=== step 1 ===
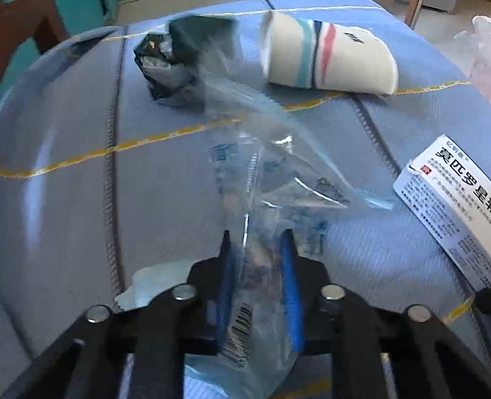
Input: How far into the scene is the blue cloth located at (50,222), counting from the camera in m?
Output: 0.153
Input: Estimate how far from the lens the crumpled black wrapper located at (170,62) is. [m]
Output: 0.162
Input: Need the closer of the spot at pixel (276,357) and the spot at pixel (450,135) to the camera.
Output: spot at pixel (276,357)
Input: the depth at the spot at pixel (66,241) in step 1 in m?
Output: 0.148
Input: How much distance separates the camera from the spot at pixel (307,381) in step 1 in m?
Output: 0.111
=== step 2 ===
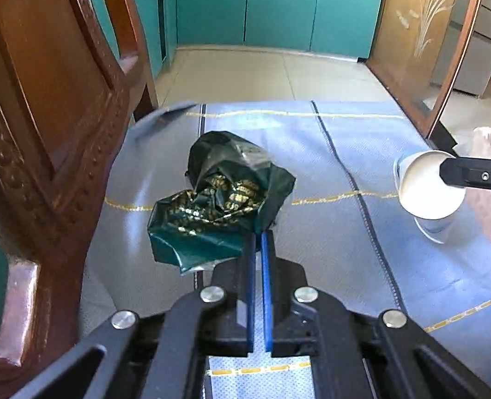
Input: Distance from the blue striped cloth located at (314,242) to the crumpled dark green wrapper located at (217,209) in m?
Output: 0.148
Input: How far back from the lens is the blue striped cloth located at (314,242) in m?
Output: 0.249
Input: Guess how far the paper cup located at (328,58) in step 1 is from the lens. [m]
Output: 0.164
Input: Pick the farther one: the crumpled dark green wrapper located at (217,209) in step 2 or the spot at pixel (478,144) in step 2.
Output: spot at pixel (478,144) in step 2
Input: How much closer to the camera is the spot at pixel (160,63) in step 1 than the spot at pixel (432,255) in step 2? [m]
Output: 0.067
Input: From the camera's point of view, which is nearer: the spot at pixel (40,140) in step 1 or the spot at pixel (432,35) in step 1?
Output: spot at pixel (40,140) in step 1
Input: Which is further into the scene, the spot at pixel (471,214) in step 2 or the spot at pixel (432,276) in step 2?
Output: spot at pixel (471,214) in step 2
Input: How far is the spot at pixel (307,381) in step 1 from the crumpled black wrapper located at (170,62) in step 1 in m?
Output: 0.196
